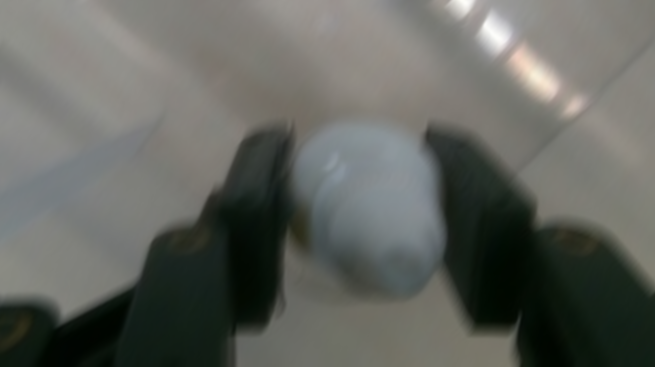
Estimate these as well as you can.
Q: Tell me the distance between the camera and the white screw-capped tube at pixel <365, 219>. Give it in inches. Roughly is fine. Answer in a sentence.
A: The estimated depth of the white screw-capped tube at pixel <365, 219> from the camera is 3 inches.
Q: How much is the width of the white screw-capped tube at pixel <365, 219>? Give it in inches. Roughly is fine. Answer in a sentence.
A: A grasp on the white screw-capped tube at pixel <365, 219> requires a jaw opening of about 1 inch.
